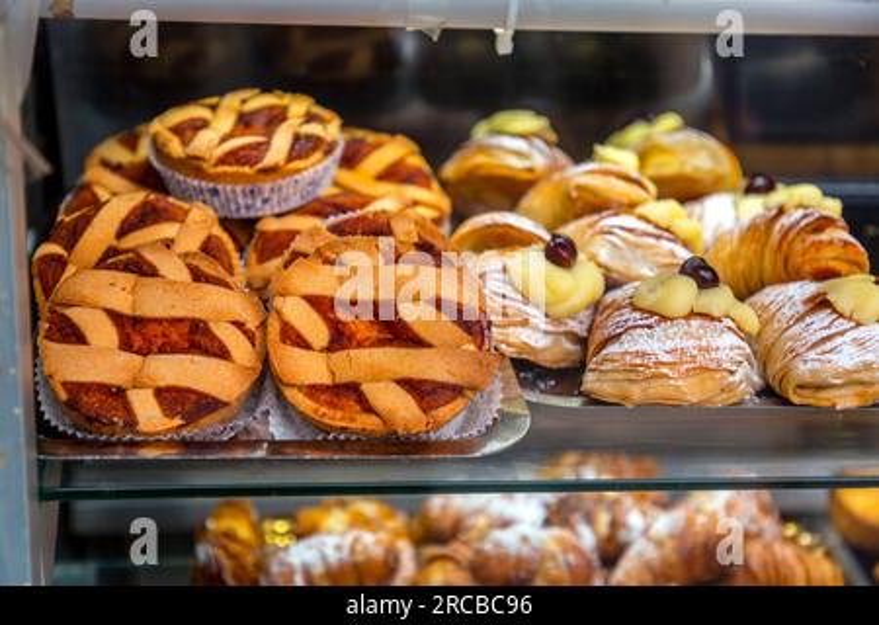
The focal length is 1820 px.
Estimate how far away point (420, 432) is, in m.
0.791
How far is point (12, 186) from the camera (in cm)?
71.7
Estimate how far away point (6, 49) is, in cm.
72.0
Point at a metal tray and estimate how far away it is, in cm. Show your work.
Location: (288, 448)
Opposite edges: (38, 456), (530, 424)
Apparent size = √((530 − 38)² + (456 − 424)²) = 493 px
Physical size ≈ 21.5 cm
Depth = focal length × physical size ÷ apparent size = 1820 × 21.5 ÷ 493 = 79.4 cm
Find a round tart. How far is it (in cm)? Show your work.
Location: (377, 338)
Opposite edges: (270, 313), (495, 368)
Apparent size = √((495 − 270)² + (368 − 313)²) = 232 px
Physical size ≈ 10.2 cm
Depth = focal length × physical size ÷ apparent size = 1820 × 10.2 ÷ 232 = 80.0 cm
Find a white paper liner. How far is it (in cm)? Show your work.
Location: (448, 432)
Opposite edges: (270, 420), (499, 416)
Apparent size = √((499 − 270)² + (420 − 416)²) = 229 px
Physical size ≈ 10.2 cm
Depth = focal length × physical size ÷ apparent size = 1820 × 10.2 ÷ 229 = 81.1 cm
